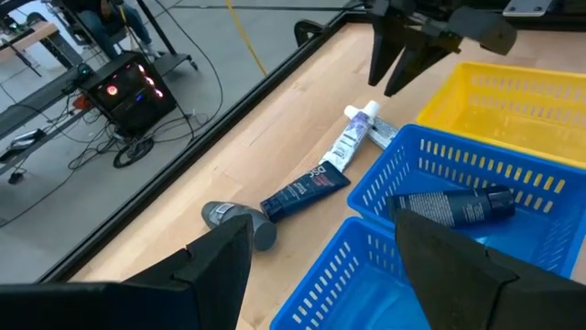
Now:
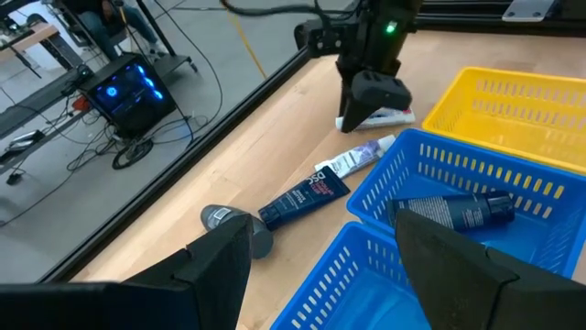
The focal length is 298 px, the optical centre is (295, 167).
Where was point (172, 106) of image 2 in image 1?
[173, 105]
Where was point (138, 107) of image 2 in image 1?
[139, 106]
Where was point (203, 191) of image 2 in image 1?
[204, 187]
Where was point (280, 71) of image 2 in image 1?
[280, 68]
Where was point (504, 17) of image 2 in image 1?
[504, 12]
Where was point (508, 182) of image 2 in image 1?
[509, 177]
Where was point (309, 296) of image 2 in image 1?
[310, 291]
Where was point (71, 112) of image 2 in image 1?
[72, 111]
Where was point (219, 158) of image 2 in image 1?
[219, 155]
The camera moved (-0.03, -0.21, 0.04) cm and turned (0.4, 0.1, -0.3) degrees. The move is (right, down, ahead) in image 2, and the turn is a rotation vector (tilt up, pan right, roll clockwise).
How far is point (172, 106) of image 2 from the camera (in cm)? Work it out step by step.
Match in image 1: (173, 105)
Lens distortion: small
Corrected for the turn = (173, 105) rotated by (-0.4, -0.1, 0.3) degrees = (173, 106)
Parallax in x = 173 − 172 = 1 px, too small to triangulate
Estimated depth ≈ 256.9 cm
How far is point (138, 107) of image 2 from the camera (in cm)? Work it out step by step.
Match in image 1: (139, 106)
Lens distortion: small
Corrected for the turn = (139, 106) rotated by (-0.4, -0.1, 0.3) degrees = (139, 107)
Parallax in x = 139 − 138 = 1 px, too small to triangulate
Estimated depth ≈ 236.7 cm
